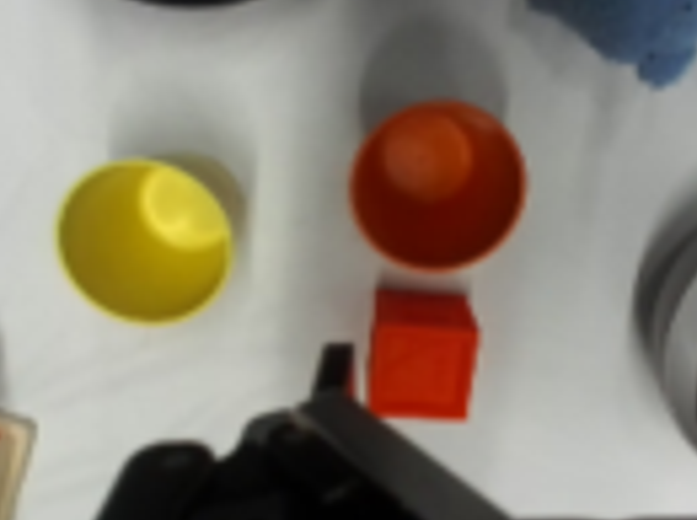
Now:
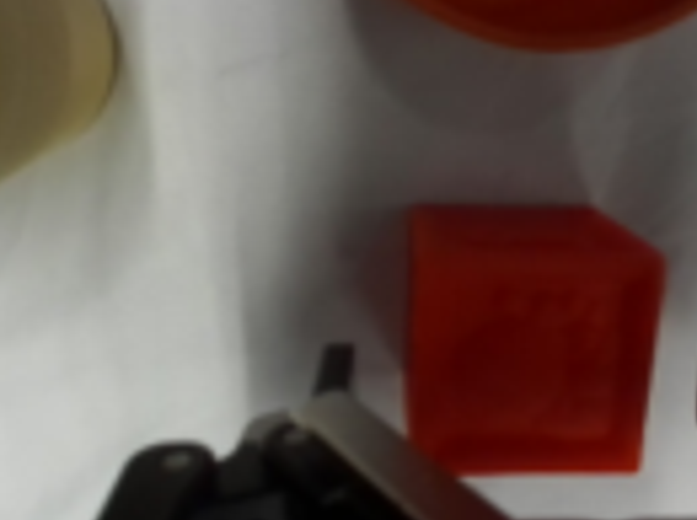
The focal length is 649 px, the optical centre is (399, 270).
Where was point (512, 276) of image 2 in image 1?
[415, 333]
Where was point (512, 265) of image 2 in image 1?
[415, 329]
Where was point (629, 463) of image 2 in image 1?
[462, 415]
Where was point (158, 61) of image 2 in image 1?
[260, 218]
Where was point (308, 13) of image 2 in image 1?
[333, 201]
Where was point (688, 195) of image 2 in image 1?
[508, 291]
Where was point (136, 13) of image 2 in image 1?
[252, 196]
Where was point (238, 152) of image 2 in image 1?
[294, 260]
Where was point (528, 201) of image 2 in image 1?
[432, 289]
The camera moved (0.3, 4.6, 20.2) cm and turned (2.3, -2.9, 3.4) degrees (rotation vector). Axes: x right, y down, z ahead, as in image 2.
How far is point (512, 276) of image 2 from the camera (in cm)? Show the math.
In image 1: (415, 333)
Lens distortion: small
Without the rotation = (415, 333) rotated by (-2.3, 2.9, -3.4) degrees = (453, 358)
Parallax in y = 358 - 276 = 82 px
Pixels from centre = 358 - 270 = 88 px
Depth = (focal length * move down - pixels from centre * move ahead) / parallax = (649 * 4.6 - 88 * 20.2) / 82 = (2985.4 - 1777.6) / 82 = 1207.8 / 82 = 14.7 cm
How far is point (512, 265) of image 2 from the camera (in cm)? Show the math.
In image 1: (415, 329)
Lens distortion: small
Without the rotation = (415, 329) rotated by (-2.3, 2.9, -3.4) degrees = (452, 354)
Parallax in y = 354 - 265 = 89 px
Pixels from centre = 354 - 270 = 84 px
Depth = (focal length * move down - pixels from centre * move ahead) / parallax = (649 * 4.6 - 84 * 20.2) / 89 = (2985.4 - 1696.8) / 89 = 1288.6 / 89 = 14.5 cm
